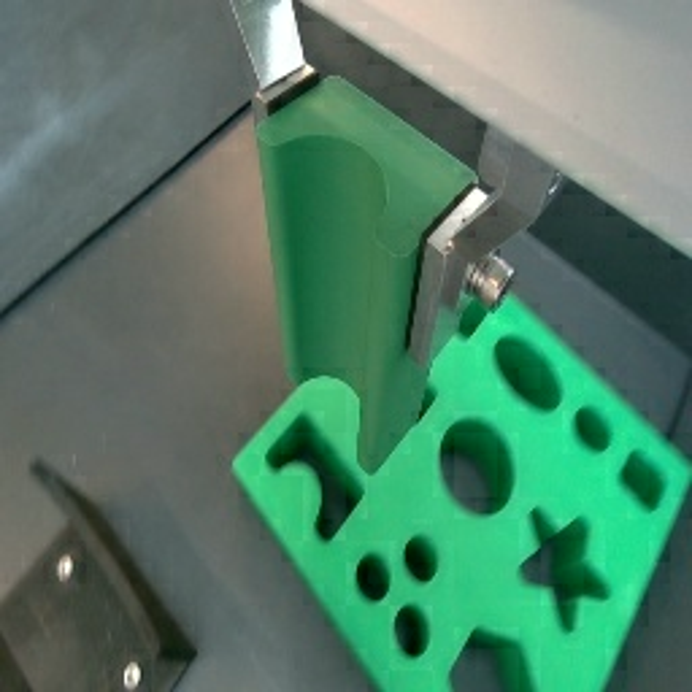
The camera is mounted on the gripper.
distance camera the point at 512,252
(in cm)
Its depth is about 42.7 centimetres.
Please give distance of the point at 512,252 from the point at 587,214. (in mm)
Roughly 71 millimetres.
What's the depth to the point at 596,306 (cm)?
Roughly 40.6 centimetres from the viewpoint.
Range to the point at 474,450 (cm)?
Roughly 32.8 centimetres.
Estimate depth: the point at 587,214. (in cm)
It's about 39.5 centimetres away.
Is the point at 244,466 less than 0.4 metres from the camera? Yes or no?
yes
